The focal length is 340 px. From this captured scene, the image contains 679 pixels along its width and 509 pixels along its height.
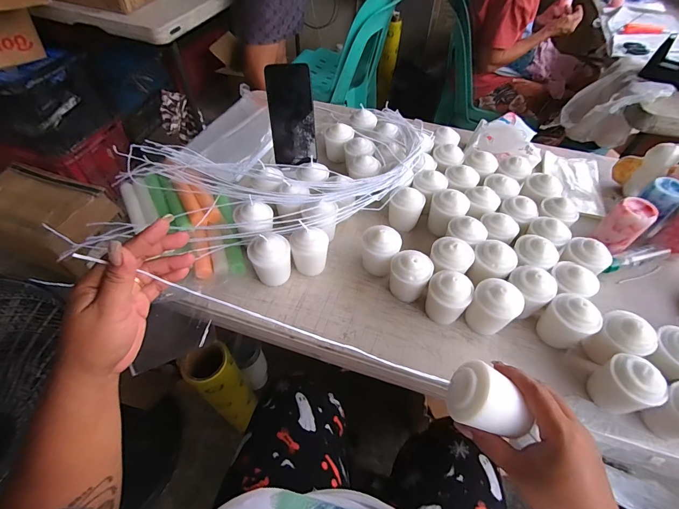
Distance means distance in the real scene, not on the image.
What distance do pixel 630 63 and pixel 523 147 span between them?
0.706m

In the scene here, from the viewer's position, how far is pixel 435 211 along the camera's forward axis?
0.561m

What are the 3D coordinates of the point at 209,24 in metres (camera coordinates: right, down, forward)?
(-0.759, -1.343, 2.004)

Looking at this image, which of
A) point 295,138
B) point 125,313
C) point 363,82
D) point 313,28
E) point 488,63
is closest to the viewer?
point 125,313

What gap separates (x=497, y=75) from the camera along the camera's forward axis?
4.337 ft

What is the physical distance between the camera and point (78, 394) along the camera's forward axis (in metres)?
0.267

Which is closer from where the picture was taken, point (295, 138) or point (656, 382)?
point (656, 382)

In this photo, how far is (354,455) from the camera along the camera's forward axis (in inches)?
39.09

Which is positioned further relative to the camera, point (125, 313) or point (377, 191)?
point (377, 191)

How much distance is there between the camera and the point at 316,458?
521mm

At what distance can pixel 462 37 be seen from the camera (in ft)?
4.014

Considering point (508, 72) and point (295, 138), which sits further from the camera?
point (508, 72)

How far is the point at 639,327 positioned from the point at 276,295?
1.495ft

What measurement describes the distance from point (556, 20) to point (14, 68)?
1.968 metres

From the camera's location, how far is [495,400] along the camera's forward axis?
29.0 cm

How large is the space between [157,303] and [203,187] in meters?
0.209

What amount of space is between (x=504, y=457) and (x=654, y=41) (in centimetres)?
142.5

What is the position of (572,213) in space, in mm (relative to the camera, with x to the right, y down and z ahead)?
(374, -65, 551)

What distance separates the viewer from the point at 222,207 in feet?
1.844

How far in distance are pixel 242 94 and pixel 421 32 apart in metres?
1.665

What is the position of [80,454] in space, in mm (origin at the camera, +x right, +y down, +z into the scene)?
(-209, 162, 277)

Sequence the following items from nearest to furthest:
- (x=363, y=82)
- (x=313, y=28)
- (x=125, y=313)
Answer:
(x=125, y=313) → (x=363, y=82) → (x=313, y=28)

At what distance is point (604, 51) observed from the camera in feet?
3.678
